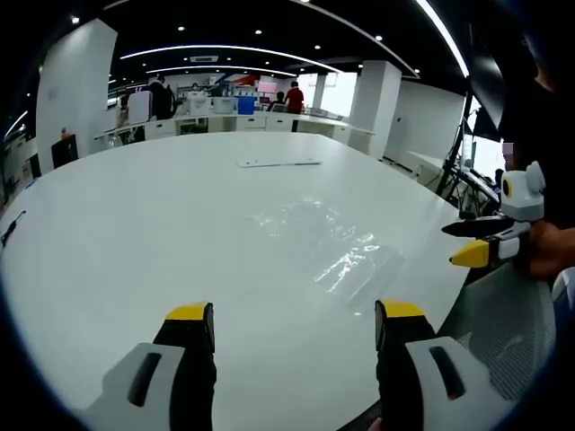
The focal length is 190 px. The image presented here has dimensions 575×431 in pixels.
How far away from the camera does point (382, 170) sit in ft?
2.57

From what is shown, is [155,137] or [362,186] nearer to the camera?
[362,186]

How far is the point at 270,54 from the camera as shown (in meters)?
4.52

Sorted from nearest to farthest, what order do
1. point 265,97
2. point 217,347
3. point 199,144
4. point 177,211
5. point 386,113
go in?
point 217,347
point 177,211
point 199,144
point 386,113
point 265,97

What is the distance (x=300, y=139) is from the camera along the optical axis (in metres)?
1.02

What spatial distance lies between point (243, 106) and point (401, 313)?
2641mm

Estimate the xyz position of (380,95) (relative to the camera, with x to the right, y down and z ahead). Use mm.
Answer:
(2117, -2914, 3546)

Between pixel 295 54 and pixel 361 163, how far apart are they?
5818mm

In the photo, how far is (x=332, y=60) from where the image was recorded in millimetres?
4200

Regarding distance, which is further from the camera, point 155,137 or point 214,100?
point 214,100

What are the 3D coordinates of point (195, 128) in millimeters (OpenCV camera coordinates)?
(-2221, -2006, 3611)

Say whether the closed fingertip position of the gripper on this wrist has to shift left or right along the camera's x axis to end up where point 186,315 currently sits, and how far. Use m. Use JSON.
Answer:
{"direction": "left", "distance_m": 0.056}

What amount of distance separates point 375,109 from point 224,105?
3590 mm

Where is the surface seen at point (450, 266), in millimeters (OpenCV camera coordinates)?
(335, 105, 289)

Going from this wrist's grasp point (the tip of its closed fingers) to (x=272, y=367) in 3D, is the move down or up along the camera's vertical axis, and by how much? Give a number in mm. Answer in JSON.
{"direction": "down", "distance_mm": 92}

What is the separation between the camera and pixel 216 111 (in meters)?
2.10

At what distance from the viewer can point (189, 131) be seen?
11.679ft

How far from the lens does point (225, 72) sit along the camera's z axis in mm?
4649

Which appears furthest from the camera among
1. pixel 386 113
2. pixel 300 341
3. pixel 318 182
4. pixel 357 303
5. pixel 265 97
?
pixel 265 97

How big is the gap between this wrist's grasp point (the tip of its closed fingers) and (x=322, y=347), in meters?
0.10

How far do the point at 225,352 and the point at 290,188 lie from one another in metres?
0.38

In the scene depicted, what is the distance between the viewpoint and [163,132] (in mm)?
1640

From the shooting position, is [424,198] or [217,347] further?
[424,198]

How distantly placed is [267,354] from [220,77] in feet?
22.72

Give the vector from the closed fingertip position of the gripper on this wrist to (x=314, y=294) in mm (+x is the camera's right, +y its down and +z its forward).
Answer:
(29, 46, 95)

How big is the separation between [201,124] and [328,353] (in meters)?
4.66

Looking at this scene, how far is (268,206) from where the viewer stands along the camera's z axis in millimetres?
370
